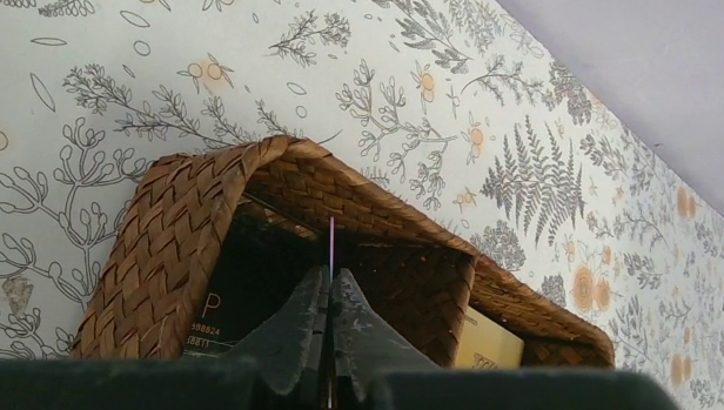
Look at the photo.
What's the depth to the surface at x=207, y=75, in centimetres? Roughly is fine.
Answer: about 21 cm
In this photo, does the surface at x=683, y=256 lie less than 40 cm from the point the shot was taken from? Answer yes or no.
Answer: no
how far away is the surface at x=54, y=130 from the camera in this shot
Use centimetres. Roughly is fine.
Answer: about 17 cm
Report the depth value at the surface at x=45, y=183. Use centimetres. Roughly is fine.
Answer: about 17 cm
